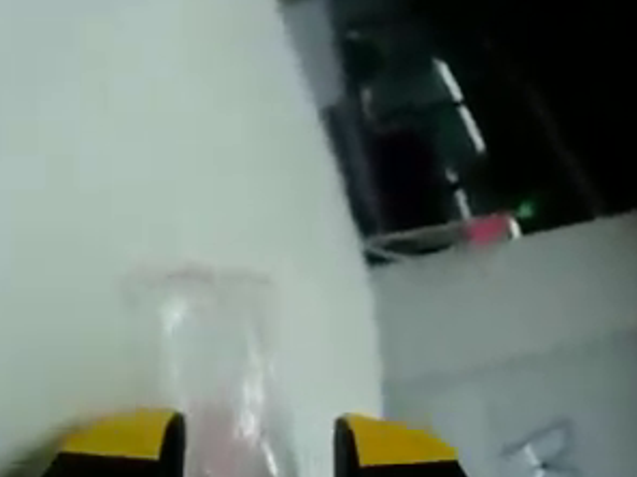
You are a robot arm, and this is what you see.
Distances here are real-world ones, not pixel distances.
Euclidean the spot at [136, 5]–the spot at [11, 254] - 12.9 centimeters
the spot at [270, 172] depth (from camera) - 33.7 centimeters
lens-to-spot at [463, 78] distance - 358.1 centimeters
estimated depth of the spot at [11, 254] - 8.9 centimeters
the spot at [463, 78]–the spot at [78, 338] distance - 396.7 centimeters
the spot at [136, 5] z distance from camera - 16.3 centimeters
